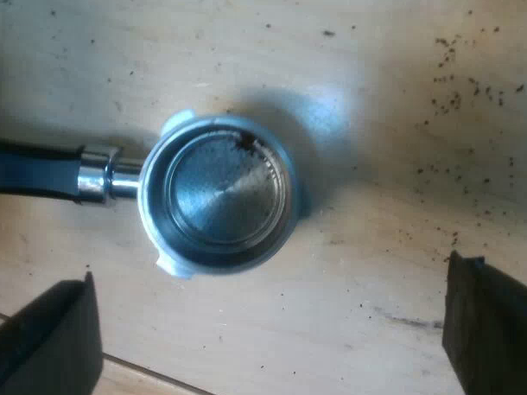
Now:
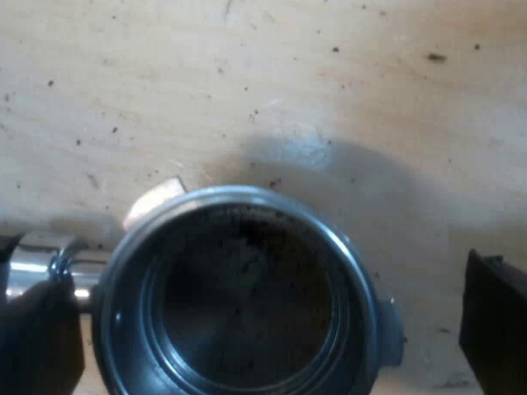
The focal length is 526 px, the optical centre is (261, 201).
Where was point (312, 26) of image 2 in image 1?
[254, 10]
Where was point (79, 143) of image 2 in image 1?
[109, 80]
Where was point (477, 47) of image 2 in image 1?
[353, 27]
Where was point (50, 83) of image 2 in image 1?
[92, 41]
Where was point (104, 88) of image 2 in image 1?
[125, 46]
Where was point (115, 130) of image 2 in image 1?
[132, 73]
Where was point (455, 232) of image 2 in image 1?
[338, 145]
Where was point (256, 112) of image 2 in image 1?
[219, 65]
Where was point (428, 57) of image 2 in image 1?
[324, 33]
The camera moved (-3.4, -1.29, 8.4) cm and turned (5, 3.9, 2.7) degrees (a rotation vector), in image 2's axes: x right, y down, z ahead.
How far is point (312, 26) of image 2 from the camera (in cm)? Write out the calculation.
In image 1: (254, 10)
Lens distortion: small
Corrected for the turn = (254, 10) rotated by (-5, -3.9, -2.7) degrees = (211, 61)
Parallax in x = 211 − 312 = -101 px
Pixels from centre = 211 − 261 = -50 px
Depth = (focal length × move right − pixels from centre × move ahead) / parallax = (526 × (-3.4) − (-50) × 8.4) / (-101) = (-1788.4 − (-420)) / (-101) = -1368.4 / (-101) = 13.5 cm
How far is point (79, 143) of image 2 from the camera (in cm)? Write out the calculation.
In image 1: (109, 80)
Lens distortion: small
Corrected for the turn = (109, 80) rotated by (-5, -3.9, -2.7) degrees = (68, 133)
Parallax in x = 68 − 79 = -11 px
Pixels from centre = 68 − 261 = -193 px
Depth = (focal length × move right − pixels from centre × move ahead) / parallax = (526 × (-3.4) − (-193) × 8.4) / (-11) = (-1788.4 − (-1621.2)) / (-11) = -167.2 / (-11) = 15.2 cm
